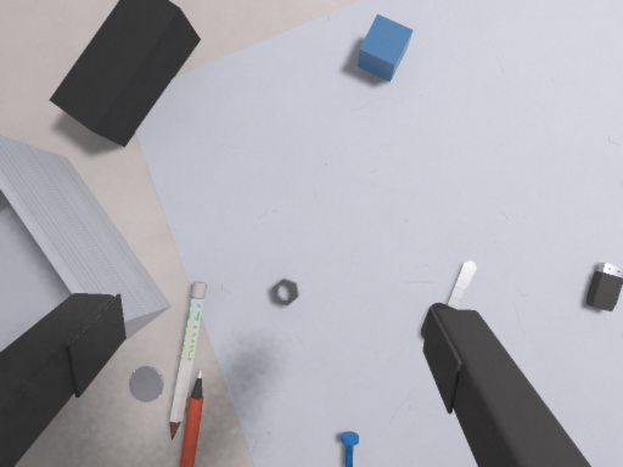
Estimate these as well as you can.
Is it more than 32 centimetres from the camera to the plug at (605, 287)? True or false?
false
Distance of the nut at (279, 297) from the lens?
26.9 centimetres
please estimate depth for the pencil at (186, 355)
27.0 centimetres
